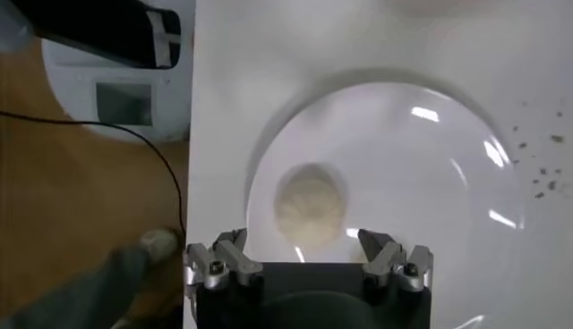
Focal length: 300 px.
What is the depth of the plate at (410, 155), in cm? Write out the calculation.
True span: about 31.0 cm
Edge pixels: (269, 146), (517, 240)
Span in pixels = sqrt((517 - 269)^2 + (240 - 146)^2) = 265 px
Depth = focal length * true span / span in pixels = 300 * 31.0 / 265 = 35.1 cm
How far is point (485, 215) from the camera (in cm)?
34.9
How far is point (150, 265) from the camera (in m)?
1.09
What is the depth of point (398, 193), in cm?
35.5
